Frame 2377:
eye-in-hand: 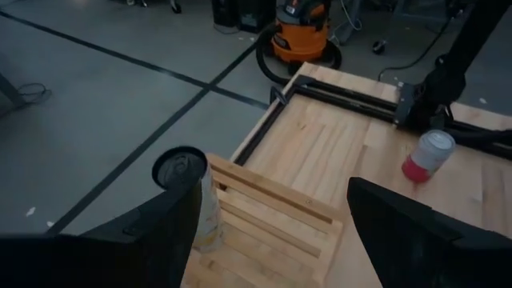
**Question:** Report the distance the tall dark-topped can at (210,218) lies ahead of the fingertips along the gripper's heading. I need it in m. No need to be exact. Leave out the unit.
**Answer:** 0.15

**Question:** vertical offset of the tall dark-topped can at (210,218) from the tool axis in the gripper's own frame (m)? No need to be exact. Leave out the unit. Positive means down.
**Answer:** 0.12

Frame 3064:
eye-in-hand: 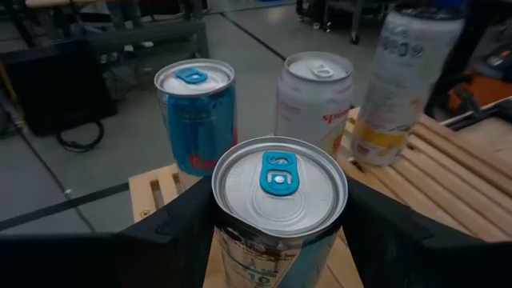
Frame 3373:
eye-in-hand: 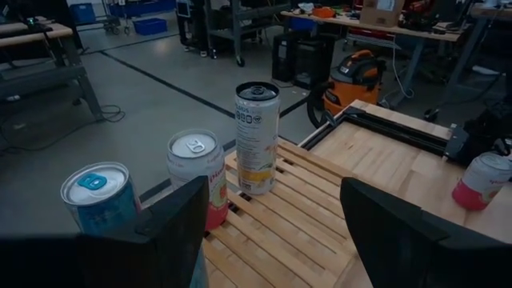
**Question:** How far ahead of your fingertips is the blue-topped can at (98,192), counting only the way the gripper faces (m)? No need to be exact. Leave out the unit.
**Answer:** 0.09

